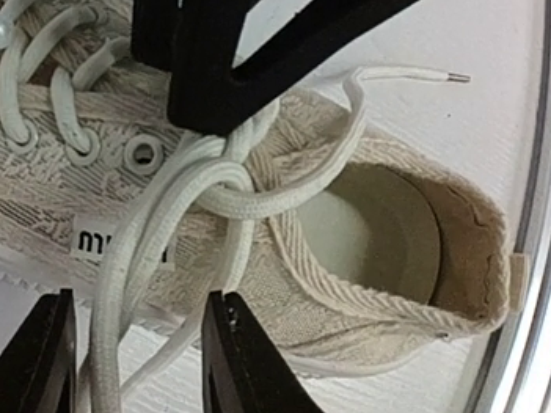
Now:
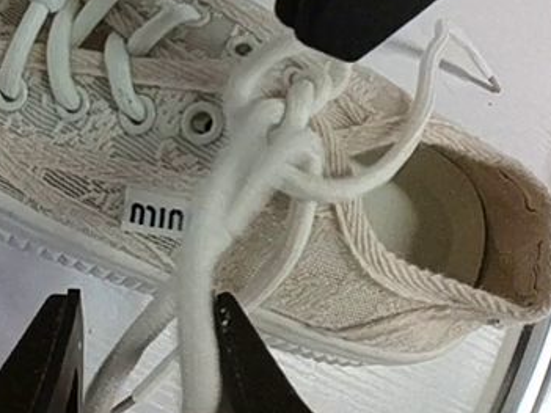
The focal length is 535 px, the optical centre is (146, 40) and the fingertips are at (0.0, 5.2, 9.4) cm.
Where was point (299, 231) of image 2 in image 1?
[235, 256]
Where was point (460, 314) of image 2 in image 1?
[410, 329]
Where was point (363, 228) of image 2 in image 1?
[303, 253]
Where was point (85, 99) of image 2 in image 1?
[34, 133]
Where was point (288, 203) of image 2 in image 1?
[226, 230]
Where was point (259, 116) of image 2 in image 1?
[200, 151]
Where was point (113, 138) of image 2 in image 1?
[61, 170]
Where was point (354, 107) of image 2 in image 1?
[294, 133]
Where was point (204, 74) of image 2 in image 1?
[145, 108]
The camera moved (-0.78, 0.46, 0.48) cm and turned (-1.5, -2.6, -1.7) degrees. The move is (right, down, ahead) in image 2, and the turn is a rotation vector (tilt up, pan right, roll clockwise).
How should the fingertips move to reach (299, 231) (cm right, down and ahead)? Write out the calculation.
In image 1: (235, 256)
Lens distortion: too large to triangulate
Depth by eye ≈ 10.1 cm
Right of the camera ≈ 3.1 cm
Down from the camera ≈ 3.9 cm
Offset = (right, down, depth) − fingertips = (3.1, 3.9, 10.1) − (0.0, 5.2, 9.4) = (3.1, -1.3, 0.7) cm
Between the fingers? maybe
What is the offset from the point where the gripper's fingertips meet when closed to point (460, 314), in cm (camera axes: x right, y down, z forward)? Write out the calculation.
In image 1: (410, 329)
Lens distortion: too large to triangulate
Depth by eye ≈ 10.3 cm
Right of the camera ≈ 7.7 cm
Down from the camera ≈ 6.7 cm
Offset = (right, down, depth) − fingertips = (7.7, 6.7, 10.3) − (0.0, 5.2, 9.4) = (7.7, 1.5, 0.9) cm
Between the fingers? no
